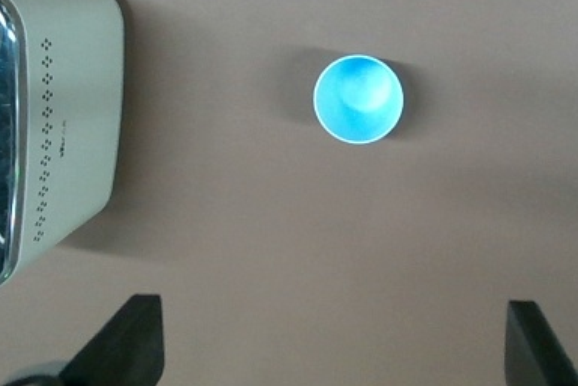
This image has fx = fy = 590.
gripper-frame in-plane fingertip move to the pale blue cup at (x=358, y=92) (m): left: 0.003, up: 0.043
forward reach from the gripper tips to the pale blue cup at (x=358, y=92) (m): 0.418
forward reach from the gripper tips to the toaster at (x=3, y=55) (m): 0.251
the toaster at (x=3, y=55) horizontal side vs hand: left
